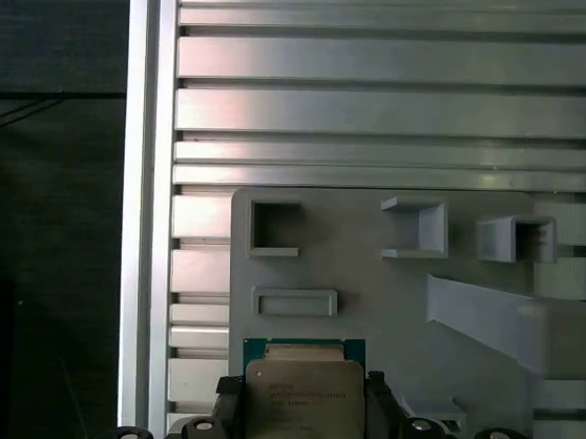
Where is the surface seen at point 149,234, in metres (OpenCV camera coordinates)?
(-0.107, 0.011, 0.308)

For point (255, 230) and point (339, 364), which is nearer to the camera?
point (339, 364)

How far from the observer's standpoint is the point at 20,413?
110.3cm

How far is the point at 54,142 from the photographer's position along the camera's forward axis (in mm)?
1163

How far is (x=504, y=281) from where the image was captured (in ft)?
0.992

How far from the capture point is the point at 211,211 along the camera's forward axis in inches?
12.06

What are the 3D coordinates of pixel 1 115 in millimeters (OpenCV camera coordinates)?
(-767, -276, 1066)

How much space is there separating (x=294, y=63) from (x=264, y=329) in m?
0.196

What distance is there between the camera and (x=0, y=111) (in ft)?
3.510

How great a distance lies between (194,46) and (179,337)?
21.7 cm

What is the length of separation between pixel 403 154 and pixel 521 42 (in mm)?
124

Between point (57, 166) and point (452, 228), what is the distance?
3.841 ft

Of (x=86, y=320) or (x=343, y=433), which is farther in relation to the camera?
(x=86, y=320)

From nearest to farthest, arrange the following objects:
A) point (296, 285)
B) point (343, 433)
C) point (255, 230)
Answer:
point (343, 433) < point (255, 230) < point (296, 285)

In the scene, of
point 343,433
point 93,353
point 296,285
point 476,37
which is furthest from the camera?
point 93,353

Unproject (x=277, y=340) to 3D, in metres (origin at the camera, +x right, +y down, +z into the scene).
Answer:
(-0.006, 0.051, 0.174)

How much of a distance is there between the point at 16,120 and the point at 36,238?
324 mm

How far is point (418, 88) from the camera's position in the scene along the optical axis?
31.5 cm

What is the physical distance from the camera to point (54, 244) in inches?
44.91

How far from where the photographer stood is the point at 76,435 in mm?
1106

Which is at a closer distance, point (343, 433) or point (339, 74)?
point (343, 433)

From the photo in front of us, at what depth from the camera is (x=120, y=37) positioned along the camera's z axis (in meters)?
1.187

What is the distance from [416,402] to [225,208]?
0.193 meters
